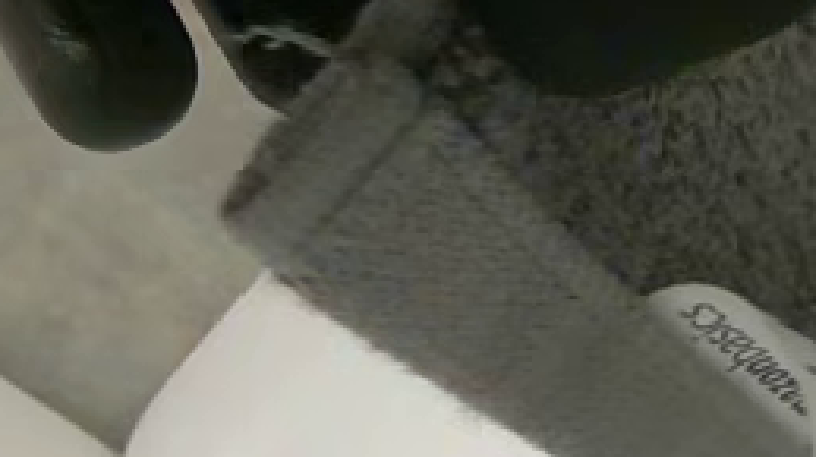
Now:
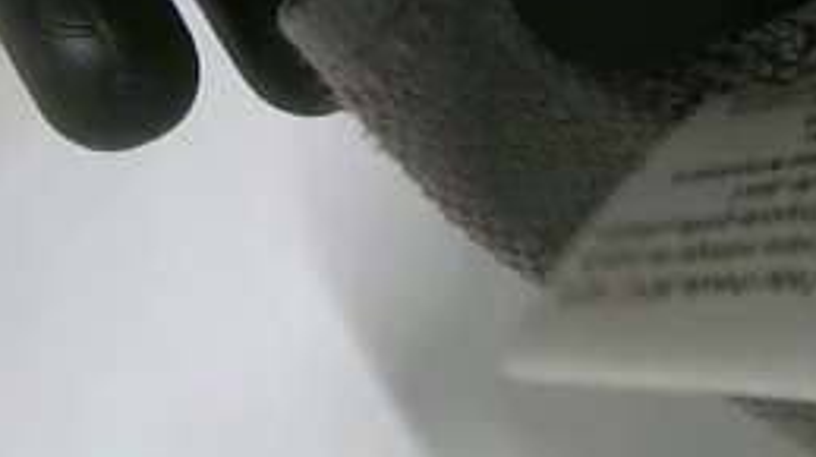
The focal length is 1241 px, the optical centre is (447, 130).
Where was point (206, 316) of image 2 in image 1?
out of view
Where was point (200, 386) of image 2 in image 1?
out of view
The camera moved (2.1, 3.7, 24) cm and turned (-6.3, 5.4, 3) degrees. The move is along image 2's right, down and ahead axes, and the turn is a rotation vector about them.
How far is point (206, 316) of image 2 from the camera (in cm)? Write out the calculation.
Same point in image 1: out of view, so can't triangulate
Depth by eye ≈ 25.8 cm
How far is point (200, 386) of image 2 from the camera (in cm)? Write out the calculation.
Same point in image 1: out of view, so can't triangulate
Depth by eye ≈ 24.2 cm
